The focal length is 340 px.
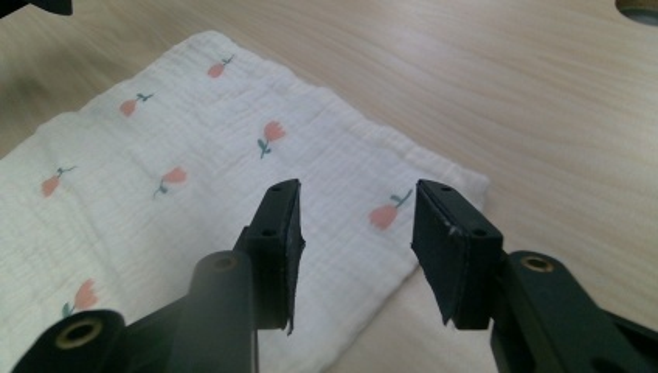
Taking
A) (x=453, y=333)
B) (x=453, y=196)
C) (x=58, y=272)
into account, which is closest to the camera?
(x=453, y=196)

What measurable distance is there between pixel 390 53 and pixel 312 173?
4.65 inches

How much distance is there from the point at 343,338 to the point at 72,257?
17.1 centimetres

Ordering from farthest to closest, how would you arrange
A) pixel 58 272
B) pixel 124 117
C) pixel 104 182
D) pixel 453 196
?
pixel 124 117 → pixel 104 182 → pixel 58 272 → pixel 453 196

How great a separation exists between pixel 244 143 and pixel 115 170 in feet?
0.307

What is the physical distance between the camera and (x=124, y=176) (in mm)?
230

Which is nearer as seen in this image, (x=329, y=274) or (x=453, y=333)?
(x=453, y=333)

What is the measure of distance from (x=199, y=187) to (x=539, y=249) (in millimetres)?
195

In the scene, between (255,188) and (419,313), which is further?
(255,188)

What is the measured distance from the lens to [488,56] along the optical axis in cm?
23.6

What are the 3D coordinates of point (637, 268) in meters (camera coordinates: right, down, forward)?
(0.141, 0.037, 0.152)

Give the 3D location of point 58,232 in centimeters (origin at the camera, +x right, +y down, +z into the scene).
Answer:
(-17.2, 2.9, 21.4)

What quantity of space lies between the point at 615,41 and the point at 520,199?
0.482 feet

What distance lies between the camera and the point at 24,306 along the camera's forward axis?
19.0 centimetres

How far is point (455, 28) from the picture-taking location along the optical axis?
25.7 centimetres

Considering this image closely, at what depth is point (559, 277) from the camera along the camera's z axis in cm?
6.4

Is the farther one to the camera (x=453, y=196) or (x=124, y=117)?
(x=124, y=117)

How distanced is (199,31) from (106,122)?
11.9cm

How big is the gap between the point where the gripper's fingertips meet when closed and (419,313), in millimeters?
76

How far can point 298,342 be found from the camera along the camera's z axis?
0.520ft

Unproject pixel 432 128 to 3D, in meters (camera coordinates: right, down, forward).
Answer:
(0.066, -0.037, 0.211)

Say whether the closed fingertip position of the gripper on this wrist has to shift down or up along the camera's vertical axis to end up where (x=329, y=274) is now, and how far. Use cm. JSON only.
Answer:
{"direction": "down", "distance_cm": 3.6}

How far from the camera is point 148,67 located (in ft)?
0.969

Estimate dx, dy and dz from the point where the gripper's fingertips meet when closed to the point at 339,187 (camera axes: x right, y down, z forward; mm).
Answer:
(-2, -8, 87)

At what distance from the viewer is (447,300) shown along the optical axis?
0.079m

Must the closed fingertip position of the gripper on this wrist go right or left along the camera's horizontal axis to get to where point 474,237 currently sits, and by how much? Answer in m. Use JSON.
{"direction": "right", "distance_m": 0.022}

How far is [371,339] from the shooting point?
0.507ft
